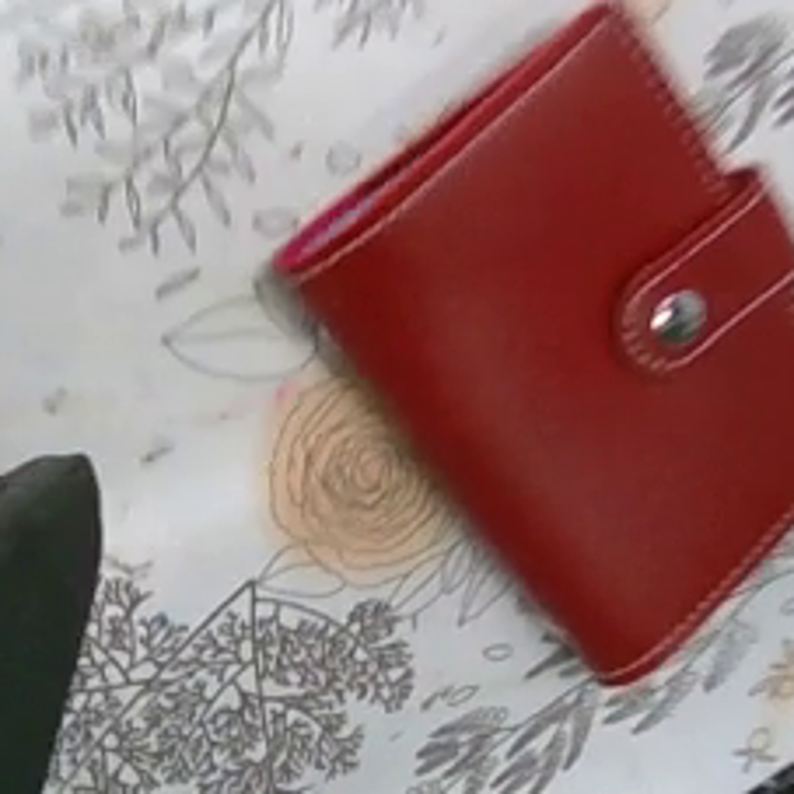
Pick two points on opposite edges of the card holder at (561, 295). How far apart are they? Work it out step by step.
Actual size ≈ 7.8 cm
Edges: (439, 478), (779, 209)
Size in pixels = √((779 - 439)² + (478 - 209)²) = 434 px
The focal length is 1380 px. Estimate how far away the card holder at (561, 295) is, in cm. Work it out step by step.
Depth = focal length × actual size / size in pixels = 1380 × 7.8 / 434 = 24.8 cm
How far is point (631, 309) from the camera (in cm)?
23.7
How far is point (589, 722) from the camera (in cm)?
27.3
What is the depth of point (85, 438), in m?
0.22
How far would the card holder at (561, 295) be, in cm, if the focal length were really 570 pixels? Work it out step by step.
Depth = focal length × actual size / size in pixels = 570 × 7.8 / 434 = 10.2 cm
